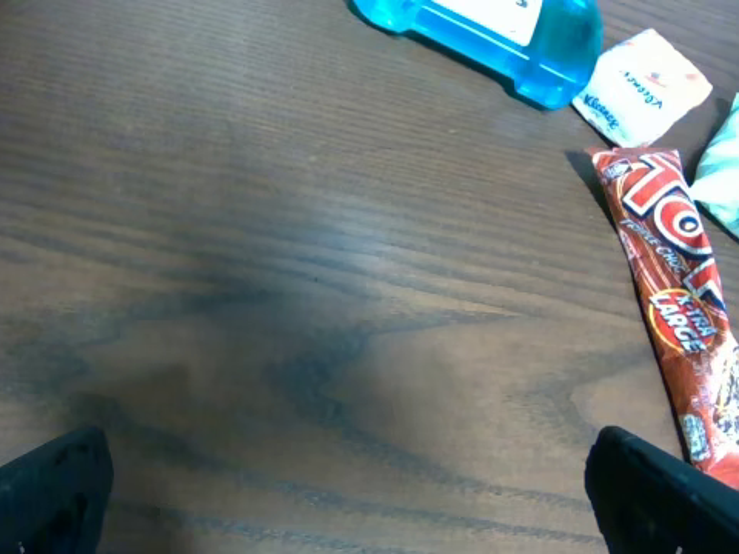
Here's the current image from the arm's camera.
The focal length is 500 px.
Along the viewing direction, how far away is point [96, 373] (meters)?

0.166

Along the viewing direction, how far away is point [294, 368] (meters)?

0.188

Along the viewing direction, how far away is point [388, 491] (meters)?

0.182

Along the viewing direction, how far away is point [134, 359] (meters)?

0.171

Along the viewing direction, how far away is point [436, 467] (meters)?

0.191

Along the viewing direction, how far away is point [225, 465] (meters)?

0.168

